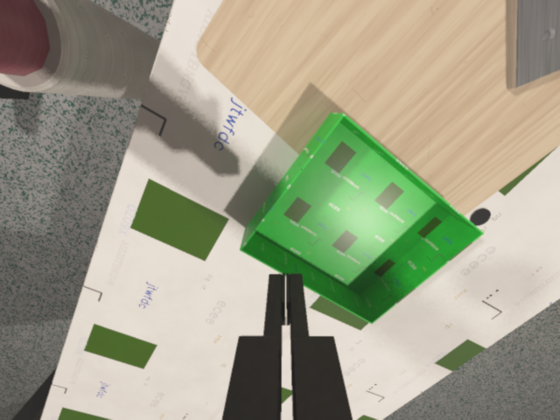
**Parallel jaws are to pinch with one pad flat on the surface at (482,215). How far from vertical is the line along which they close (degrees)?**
0 deg

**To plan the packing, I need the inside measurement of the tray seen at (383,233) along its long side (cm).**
18cm

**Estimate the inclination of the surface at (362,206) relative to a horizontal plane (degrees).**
0 deg

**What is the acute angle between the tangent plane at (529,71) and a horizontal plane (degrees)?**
0 deg

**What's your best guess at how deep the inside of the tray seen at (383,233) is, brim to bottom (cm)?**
4cm

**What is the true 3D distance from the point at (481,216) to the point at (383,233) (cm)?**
11cm

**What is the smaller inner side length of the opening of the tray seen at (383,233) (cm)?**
15cm

